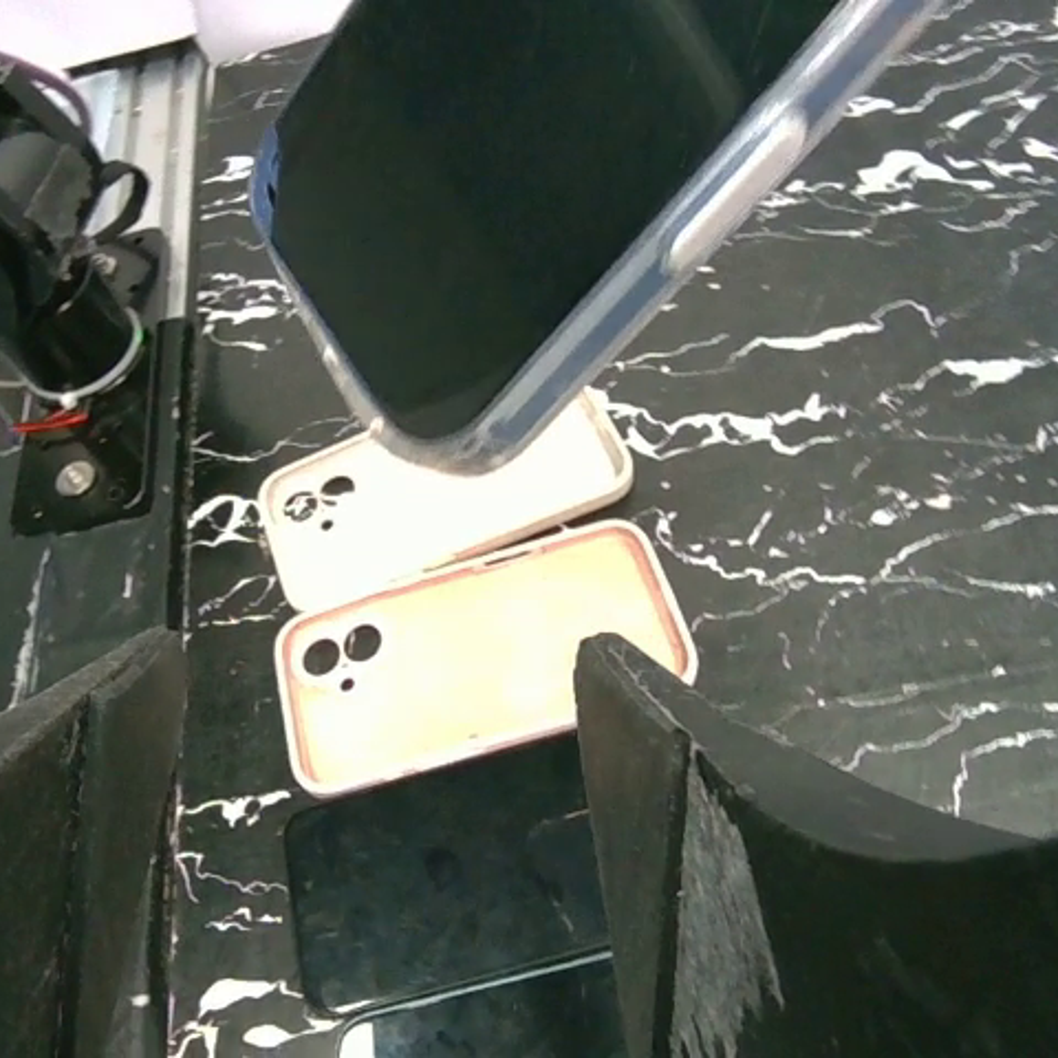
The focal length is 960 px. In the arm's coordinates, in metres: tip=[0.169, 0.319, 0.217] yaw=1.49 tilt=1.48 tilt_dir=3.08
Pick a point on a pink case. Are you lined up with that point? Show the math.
Pink case: at (481, 662)
Spot straight below the gripper: (531, 930)
Error right in the picture ≈ -0.012 m
Error up in the picture ≈ 0.096 m
Picture right, in the arm's axes = (cos(yaw), sin(yaw)) = (cos(1.49), sin(1.49)) = (0.081, 0.997)
Picture up, in the arm's axes = (-sin(yaw), cos(yaw)) = (-0.997, 0.081)
Move = error right * picture right + error up * picture up = -0.012 * (0.081, 0.997) + 0.096 * (-0.997, 0.081) = (-0.097, -0.004) m
New position = tip + move = (0.169, 0.319) + (-0.097, -0.004) = (0.072, 0.315) m
Distance to move = sqrt((-0.097)^2 + (-0.004)^2) = 0.097 m
Lined up (within 0.02 m)? 0.097 >= 0.02, so no
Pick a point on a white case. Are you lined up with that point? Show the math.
White case: at (371, 519)
Spot straight below the gripper: (531, 930)
Error right in the picture ≈ -0.056 m
Error up in the picture ≈ 0.169 m
Picture right, in the arm's axes = (cos(yaw), sin(yaw)) = (cos(1.49), sin(1.49)) = (0.081, 0.997)
Picture up, in the arm's axes = (-sin(yaw), cos(yaw)) = (-0.997, 0.081)
Move = error right * picture right + error up * picture up = -0.056 * (0.081, 0.997) + 0.169 * (-0.997, 0.081) = (-0.173, -0.042) m
New position = tip + move = (0.169, 0.319) + (-0.173, -0.042) = (-0.004, 0.277) m
Distance to move = sqrt((-0.173)^2 + (-0.042)^2) = 0.178 m
Lined up (within 0.02 m)? 0.178 >= 0.02, so no
